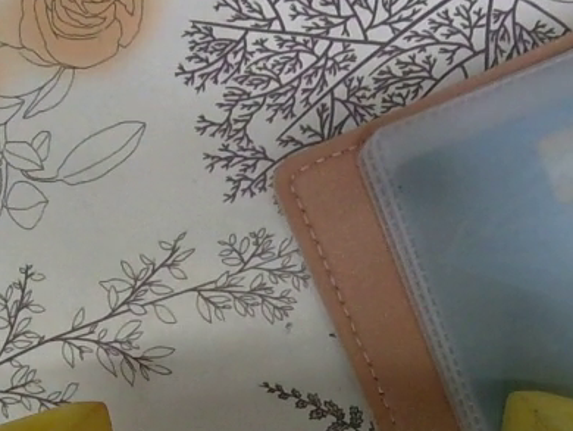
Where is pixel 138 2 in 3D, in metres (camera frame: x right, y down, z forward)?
(-0.029, -0.042, 0.113)

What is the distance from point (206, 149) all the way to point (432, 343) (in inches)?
2.18

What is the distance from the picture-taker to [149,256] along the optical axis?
11.2 centimetres

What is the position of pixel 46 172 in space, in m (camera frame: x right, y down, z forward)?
(-0.048, -0.009, 0.116)

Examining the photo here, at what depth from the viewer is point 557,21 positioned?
102mm

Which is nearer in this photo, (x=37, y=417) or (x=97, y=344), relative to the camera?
(x=37, y=417)

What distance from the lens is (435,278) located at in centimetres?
10.0

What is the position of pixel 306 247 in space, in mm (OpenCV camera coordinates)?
(4, 6, 107)

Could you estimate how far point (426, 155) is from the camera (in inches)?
3.89

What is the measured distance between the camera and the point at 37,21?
117mm

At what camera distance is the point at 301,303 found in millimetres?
108

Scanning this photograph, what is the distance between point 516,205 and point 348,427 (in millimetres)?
50

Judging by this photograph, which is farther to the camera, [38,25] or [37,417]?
[38,25]

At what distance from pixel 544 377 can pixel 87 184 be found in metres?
0.092

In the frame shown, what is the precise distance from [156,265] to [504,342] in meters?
0.066

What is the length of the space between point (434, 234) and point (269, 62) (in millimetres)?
45

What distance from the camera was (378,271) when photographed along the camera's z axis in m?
0.103

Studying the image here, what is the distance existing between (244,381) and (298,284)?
21 millimetres

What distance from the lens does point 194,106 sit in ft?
0.366

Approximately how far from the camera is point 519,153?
0.096 metres
